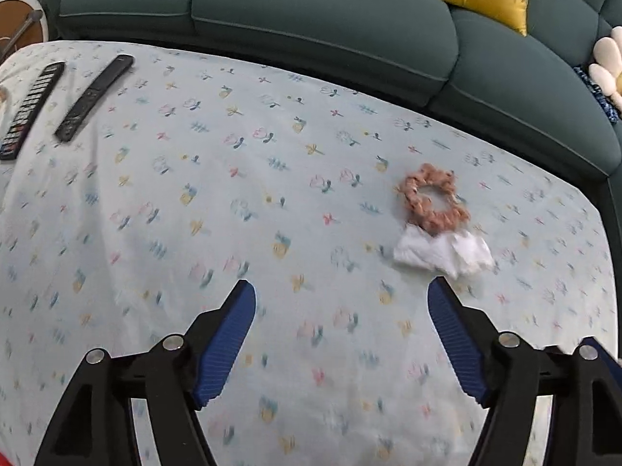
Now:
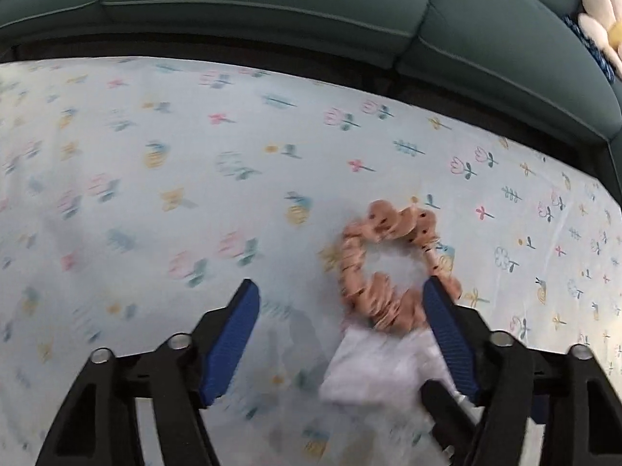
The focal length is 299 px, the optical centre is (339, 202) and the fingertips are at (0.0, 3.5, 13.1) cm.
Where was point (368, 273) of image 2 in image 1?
[419, 195]
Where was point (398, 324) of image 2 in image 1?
[436, 223]
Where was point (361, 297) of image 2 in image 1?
[417, 205]
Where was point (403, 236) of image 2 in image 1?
[438, 185]
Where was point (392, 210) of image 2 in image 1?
[433, 169]
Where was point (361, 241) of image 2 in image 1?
[417, 181]
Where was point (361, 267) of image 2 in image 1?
[416, 192]
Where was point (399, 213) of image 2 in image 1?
[437, 172]
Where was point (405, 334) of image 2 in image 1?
[438, 233]
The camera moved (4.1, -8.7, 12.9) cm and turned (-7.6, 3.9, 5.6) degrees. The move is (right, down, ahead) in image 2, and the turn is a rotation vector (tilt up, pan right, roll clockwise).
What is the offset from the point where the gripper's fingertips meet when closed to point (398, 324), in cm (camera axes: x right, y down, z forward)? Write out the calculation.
In image 1: (436, 223)
Lens distortion: small
Without the rotation = (436, 223) rotated by (7.6, -3.9, -5.6) degrees = (414, 175)
Parallax in y = 175 − 324 = -149 px
Pixels from centre = 175 − 202 = -27 px
Depth = (focal length × move down − pixels from centre × move ahead) ÷ parallax = (299 × (-8.7) − (-27) × 12.9) ÷ (-149) = (-2601.3 − (-348.3)) ÷ (-149) = -2253 ÷ (-149) = 15.1 cm
Right of the camera ≈ 3.2 cm
Down from the camera ≈ 6.6 cm
Offset = (right, down, depth) − fingertips = (3.2, 6.6, 15.1) − (0.0, 3.5, 13.1) = (3.2, 3.1, 2.0) cm
Is that point where the fingertips would close? no
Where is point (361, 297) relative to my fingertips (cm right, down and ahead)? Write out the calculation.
In image 1: (417, 205)
Lens distortion: small
Without the rotation = (417, 205) rotated by (7.6, -3.9, -5.6) degrees = (394, 159)
Parallax in y = 159 − 297 = -138 px
Pixels from centre = 159 − 202 = -43 px
Depth = (focal length × move down − pixels from centre × move ahead) ÷ parallax = (299 × (-8.7) − (-43) × 12.9) ÷ (-138) = (-2601.3 − (-554.7)) ÷ (-138) = -2046.6 ÷ (-138) = 14.8 cm
Right of the camera ≈ 1.1 cm
Down from the camera ≈ 4.9 cm
Offset = (right, down, depth) − fingertips = (1.1, 4.9, 14.8) − (0.0, 3.5, 13.1) = (1.1, 1.4, 1.7) cm
Is that point where the fingertips would close? no
